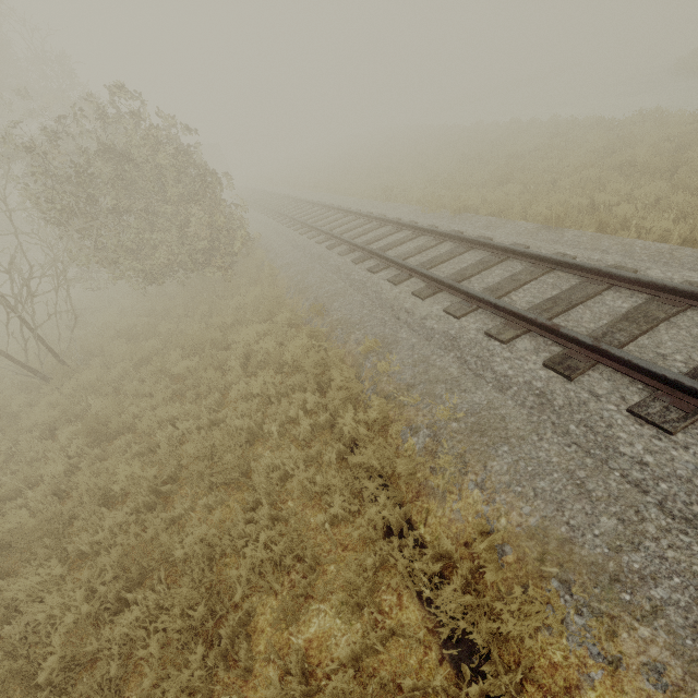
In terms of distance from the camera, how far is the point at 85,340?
36.0ft

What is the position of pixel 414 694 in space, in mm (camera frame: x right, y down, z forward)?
(504, 2635, 2664)

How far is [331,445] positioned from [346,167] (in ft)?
90.9

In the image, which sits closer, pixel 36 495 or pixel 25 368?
pixel 36 495

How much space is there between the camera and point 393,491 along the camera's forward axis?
13.9 ft

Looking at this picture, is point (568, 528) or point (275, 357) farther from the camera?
point (275, 357)

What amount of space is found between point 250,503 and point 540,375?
3.92 meters

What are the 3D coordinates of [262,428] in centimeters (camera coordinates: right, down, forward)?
(-144, 132, 581)

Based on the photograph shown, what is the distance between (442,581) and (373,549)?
0.70 m

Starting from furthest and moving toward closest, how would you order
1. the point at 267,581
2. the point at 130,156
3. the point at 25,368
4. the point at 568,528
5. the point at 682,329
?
1. the point at 130,156
2. the point at 25,368
3. the point at 682,329
4. the point at 267,581
5. the point at 568,528

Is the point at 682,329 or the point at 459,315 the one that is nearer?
the point at 682,329

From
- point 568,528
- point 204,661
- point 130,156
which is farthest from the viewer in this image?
point 130,156

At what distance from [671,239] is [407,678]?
8.02 m

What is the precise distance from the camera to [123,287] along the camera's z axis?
14992 millimetres

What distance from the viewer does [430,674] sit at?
2826mm

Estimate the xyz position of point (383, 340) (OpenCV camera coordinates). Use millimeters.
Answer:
(586, -139, 5949)

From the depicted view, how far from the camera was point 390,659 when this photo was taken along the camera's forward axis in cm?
297

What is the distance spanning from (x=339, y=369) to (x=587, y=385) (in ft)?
11.5

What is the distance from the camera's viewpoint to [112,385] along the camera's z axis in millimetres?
8227

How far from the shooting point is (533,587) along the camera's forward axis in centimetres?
282

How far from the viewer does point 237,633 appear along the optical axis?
3.38 m

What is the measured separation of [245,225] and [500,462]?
1304 centimetres
